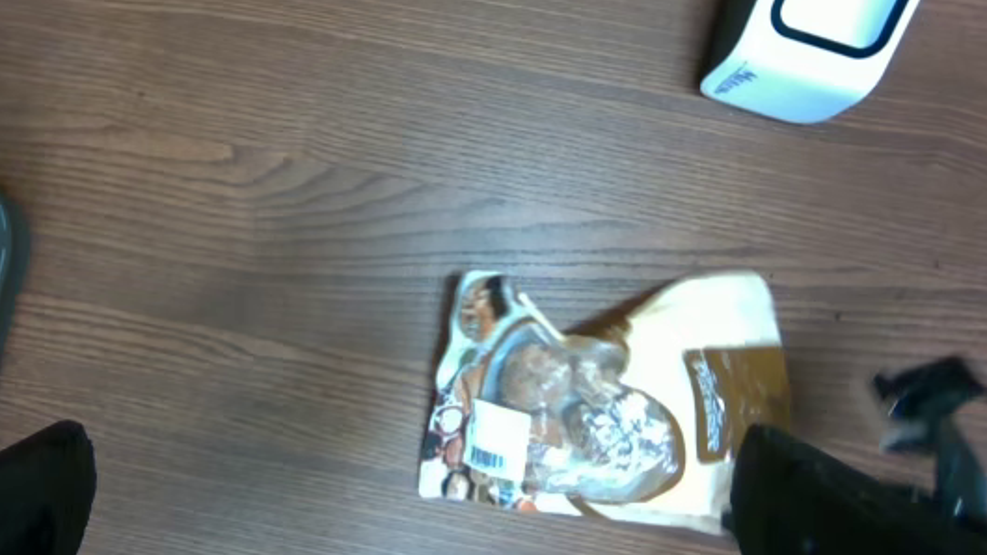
Q1. right of the claw: the packet?
A1. yes

Q2. Approach-axis distance from fingertips to the packet, please. Roughly is fine. Tell me briefly.
A2. To be level with the packet, the gripper must still advance 23 centimetres.

